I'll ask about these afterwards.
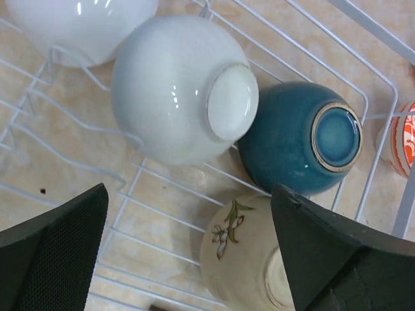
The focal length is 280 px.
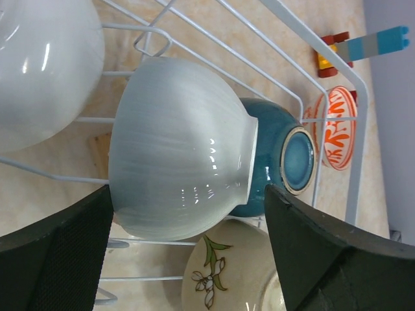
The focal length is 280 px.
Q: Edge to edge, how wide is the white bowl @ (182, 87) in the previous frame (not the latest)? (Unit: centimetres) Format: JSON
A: {"result_cm": 10.4}
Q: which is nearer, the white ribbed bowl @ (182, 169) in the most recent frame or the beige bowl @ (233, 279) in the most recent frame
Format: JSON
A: {"result": "white ribbed bowl"}
